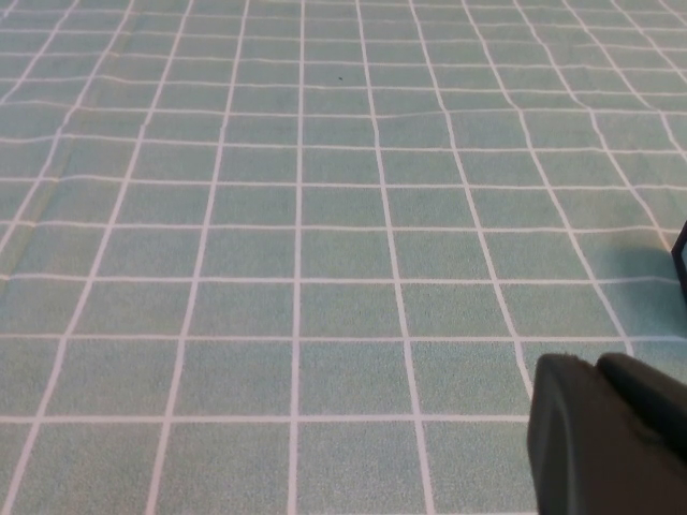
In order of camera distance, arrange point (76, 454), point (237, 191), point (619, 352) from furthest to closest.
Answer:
point (237, 191) > point (619, 352) > point (76, 454)

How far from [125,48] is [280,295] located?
0.302m

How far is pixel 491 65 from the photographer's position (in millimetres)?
487

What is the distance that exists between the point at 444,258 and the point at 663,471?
0.823ft

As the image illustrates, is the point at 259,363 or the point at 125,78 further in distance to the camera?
the point at 125,78

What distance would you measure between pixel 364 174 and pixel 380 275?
8.8 centimetres

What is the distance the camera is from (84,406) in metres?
0.259

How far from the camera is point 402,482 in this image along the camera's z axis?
236 mm

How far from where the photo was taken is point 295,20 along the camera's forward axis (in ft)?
1.800

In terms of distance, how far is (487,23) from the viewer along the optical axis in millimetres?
548

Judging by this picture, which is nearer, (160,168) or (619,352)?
(619,352)

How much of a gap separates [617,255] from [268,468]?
0.669ft

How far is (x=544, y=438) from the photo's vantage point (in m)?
0.104

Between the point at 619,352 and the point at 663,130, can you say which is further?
the point at 663,130

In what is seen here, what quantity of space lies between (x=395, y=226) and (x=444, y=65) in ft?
0.652

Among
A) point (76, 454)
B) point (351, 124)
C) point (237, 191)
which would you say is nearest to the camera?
point (76, 454)

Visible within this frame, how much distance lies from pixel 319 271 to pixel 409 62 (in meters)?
0.242

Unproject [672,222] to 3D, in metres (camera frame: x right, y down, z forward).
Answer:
(0.177, -0.023, 0.347)

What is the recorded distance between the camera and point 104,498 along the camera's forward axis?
23.1cm

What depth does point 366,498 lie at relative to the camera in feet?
0.758

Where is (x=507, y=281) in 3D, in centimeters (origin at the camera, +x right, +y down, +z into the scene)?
(8.1, 0.7, 31.3)

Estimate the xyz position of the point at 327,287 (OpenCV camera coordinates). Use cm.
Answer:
(-0.5, 1.0, 31.0)

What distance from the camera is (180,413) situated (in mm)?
257
